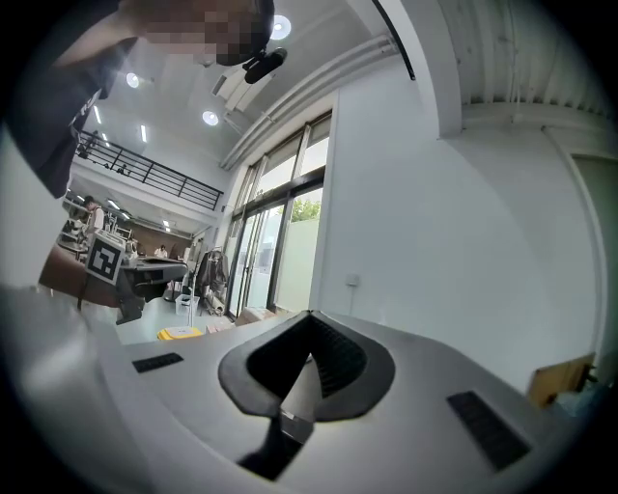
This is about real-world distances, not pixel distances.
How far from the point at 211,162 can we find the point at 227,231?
276.0 centimetres

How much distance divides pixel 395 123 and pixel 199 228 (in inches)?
234.69

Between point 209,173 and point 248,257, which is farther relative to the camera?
point 209,173

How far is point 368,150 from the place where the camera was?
129.5cm

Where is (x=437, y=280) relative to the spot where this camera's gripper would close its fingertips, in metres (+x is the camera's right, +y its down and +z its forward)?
(0.783, 0.185, 0.612)

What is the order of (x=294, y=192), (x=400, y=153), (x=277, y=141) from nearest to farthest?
1. (x=400, y=153)
2. (x=294, y=192)
3. (x=277, y=141)

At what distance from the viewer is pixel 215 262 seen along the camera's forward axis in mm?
2953

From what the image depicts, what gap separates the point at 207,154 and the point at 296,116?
3.594 metres

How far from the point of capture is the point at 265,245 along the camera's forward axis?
2.572 m

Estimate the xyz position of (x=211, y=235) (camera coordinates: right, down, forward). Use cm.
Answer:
(-318.7, -18.4, 416.8)

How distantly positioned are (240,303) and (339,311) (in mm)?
2324

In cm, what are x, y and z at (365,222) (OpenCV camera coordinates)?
(43.9, -15.7, 114.4)

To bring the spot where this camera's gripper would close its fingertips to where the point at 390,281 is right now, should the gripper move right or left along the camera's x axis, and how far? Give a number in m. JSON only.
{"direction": "right", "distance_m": 0.547}

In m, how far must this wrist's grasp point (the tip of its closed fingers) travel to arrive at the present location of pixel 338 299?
1.113

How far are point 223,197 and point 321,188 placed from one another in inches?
163.01

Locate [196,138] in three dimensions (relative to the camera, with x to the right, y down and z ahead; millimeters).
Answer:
(-3785, -3407, 3473)

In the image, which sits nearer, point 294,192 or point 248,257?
point 294,192

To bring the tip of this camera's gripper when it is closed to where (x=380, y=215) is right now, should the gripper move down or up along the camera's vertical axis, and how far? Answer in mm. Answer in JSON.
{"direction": "up", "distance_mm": 257}

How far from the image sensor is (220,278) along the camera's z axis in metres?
2.933

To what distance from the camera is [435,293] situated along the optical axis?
2.313 ft

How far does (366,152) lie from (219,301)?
13.195 ft

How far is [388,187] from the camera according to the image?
3.541 feet

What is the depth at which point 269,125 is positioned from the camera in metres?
3.218

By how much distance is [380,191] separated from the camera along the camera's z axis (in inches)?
43.94

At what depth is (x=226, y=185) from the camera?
4.809 m

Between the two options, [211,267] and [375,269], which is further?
[211,267]

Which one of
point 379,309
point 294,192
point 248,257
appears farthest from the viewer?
point 248,257
